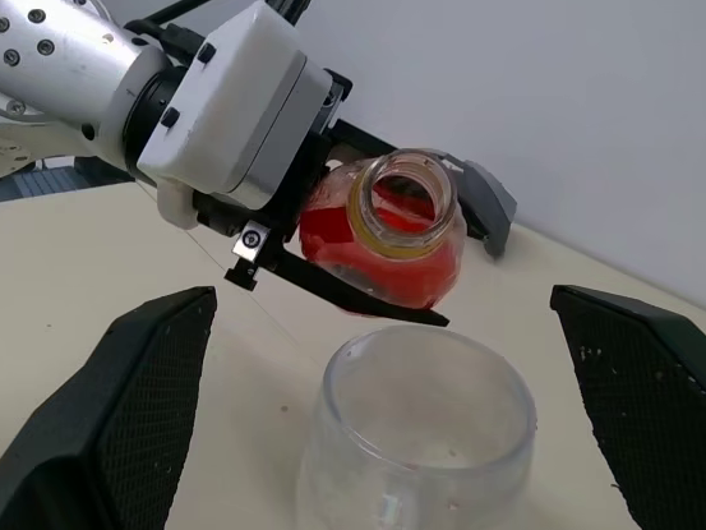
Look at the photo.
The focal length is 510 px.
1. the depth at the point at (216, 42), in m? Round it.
0.13
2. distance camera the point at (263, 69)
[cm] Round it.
12
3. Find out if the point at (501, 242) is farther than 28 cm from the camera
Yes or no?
Yes
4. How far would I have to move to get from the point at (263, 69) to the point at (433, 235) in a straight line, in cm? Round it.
7
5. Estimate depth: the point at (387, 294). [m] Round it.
0.17
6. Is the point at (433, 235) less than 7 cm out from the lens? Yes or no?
No
